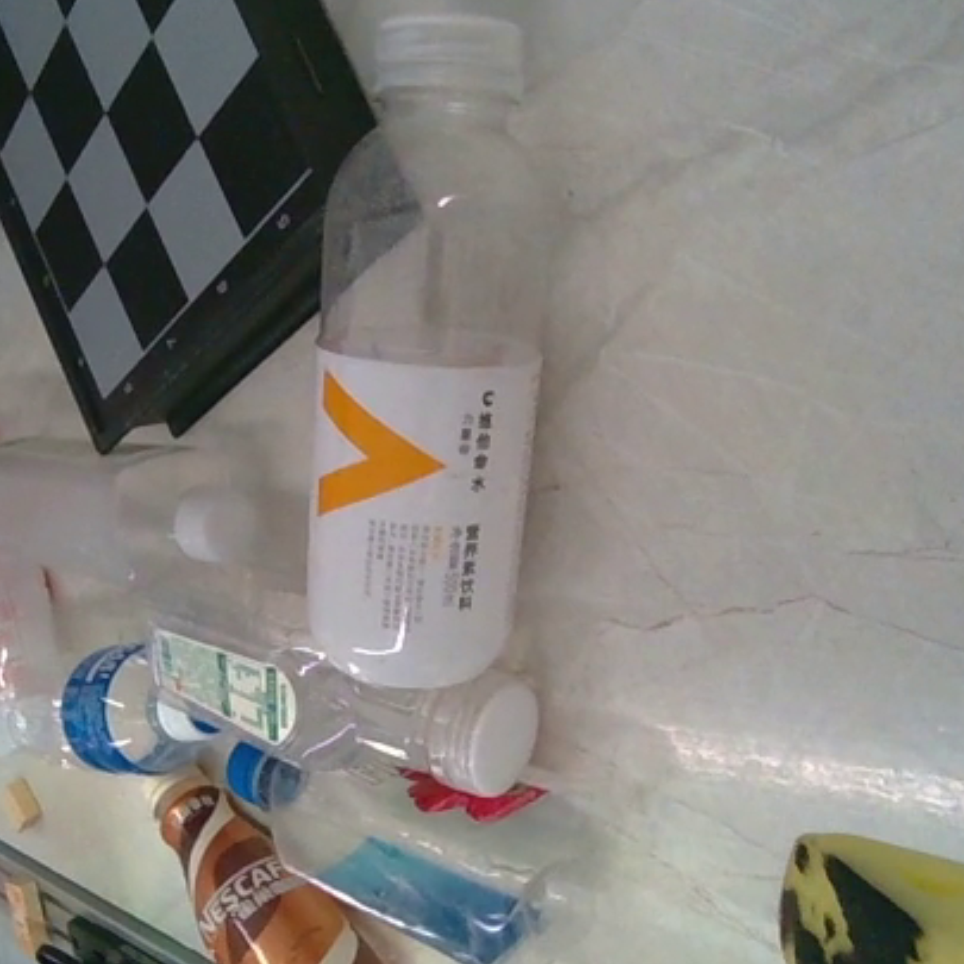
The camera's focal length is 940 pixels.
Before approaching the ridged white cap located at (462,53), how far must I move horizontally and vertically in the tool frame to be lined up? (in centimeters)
right: 2.2 cm, up: 7.8 cm
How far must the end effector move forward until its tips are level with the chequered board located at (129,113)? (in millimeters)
301 mm
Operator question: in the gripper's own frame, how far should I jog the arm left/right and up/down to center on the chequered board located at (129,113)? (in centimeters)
left: 8.8 cm, up: 6.1 cm
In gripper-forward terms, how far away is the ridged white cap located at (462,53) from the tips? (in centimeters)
19.9 cm
